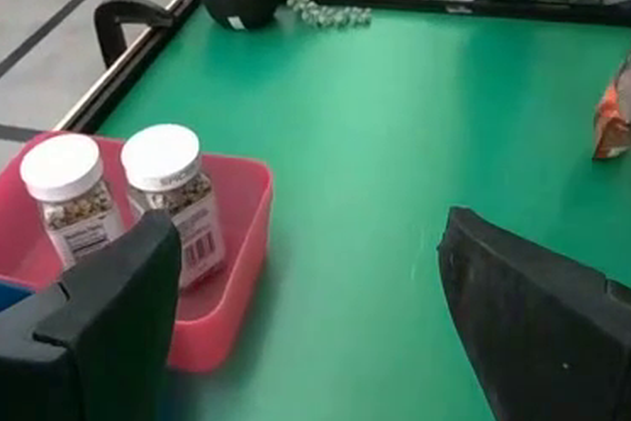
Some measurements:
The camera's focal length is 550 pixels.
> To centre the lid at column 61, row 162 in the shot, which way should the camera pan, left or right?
left
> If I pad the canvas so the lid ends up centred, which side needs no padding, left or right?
right
